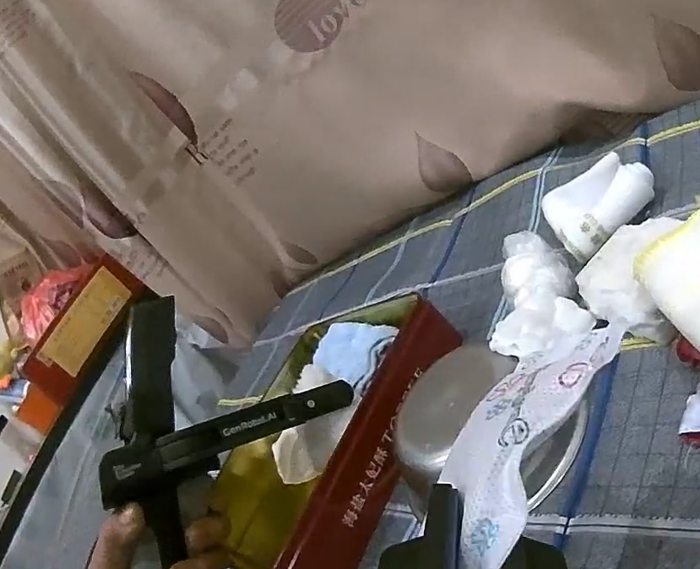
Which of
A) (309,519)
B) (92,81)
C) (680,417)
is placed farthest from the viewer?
(92,81)

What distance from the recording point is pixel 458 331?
401 millimetres

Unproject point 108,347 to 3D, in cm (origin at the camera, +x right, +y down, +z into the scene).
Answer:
(-54.7, 11.7, 107.5)

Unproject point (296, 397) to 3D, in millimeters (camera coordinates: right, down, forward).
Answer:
(-33, 66, 308)

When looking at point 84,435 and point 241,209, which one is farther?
point 84,435

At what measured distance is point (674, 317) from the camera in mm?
196

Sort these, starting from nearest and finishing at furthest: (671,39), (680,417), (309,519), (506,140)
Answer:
1. (680,417)
2. (309,519)
3. (671,39)
4. (506,140)

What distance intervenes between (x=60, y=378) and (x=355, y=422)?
931 millimetres

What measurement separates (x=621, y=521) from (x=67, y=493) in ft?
3.561

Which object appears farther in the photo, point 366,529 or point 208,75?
point 208,75

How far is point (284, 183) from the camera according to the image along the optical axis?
0.661 metres

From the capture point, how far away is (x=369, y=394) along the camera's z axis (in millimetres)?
331

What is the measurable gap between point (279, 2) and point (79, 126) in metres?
0.414

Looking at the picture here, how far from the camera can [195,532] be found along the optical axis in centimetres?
26.2

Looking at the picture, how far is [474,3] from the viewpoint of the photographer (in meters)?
0.415

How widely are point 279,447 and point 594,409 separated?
0.261 meters

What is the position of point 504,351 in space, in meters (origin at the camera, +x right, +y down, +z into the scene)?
(0.082, 0.036, 0.269)

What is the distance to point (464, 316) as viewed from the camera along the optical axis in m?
0.407

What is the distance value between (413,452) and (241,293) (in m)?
0.661

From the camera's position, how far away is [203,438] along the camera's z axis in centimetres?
26.5

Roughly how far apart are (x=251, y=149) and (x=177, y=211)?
0.816 feet

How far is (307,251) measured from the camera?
2.511ft

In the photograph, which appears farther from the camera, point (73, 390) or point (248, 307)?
point (73, 390)
